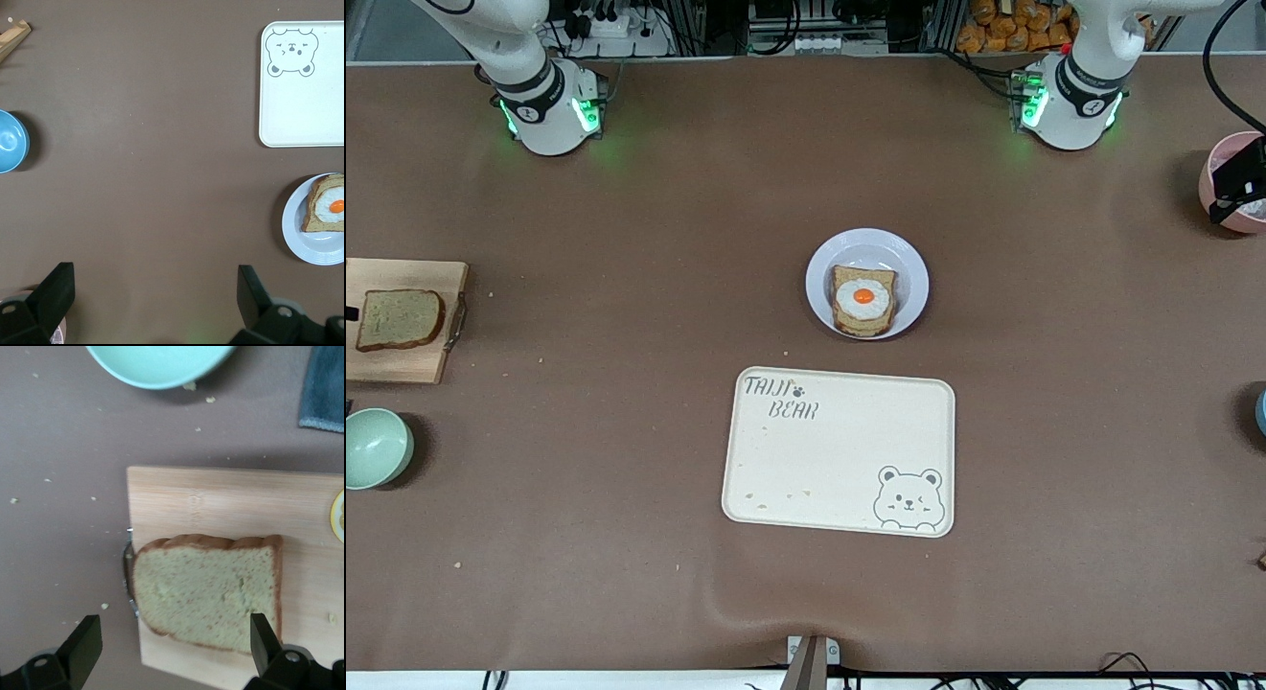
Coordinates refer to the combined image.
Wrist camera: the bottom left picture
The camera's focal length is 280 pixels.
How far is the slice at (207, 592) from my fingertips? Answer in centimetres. ~9.0 cm.
